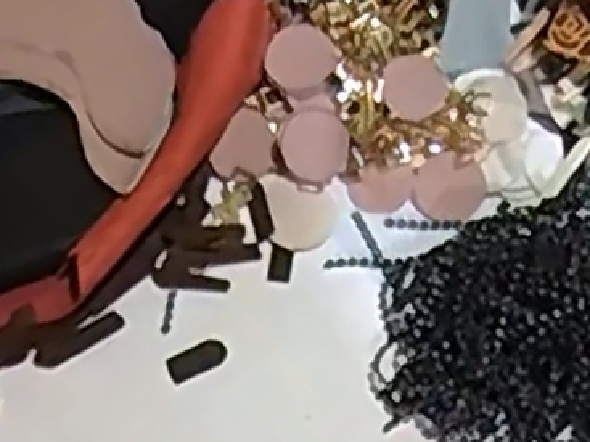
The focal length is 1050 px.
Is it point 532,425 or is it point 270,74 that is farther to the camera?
point 270,74

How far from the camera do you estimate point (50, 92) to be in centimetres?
53.3

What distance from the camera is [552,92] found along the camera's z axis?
1.726ft

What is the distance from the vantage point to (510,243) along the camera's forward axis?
48.5 cm

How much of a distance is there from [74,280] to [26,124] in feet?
0.300

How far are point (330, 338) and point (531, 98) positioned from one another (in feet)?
0.526

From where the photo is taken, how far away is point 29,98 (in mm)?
533

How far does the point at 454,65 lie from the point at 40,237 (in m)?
0.219

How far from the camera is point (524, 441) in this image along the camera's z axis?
46.5 centimetres

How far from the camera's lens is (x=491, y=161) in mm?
518

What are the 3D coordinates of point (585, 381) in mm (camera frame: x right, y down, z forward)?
(129, 71, 458)

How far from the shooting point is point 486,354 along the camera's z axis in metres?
0.461

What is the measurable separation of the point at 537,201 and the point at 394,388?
0.121 metres

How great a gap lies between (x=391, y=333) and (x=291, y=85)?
134 mm

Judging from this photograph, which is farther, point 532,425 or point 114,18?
point 114,18

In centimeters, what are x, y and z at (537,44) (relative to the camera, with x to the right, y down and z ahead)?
(12.4, -9.0, 53.1)

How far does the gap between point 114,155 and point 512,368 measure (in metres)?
0.216

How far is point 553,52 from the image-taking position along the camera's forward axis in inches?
20.28

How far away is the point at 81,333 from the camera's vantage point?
49.8cm

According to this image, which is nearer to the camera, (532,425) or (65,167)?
(532,425)

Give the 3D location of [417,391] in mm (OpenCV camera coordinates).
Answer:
(55, 77, 469)
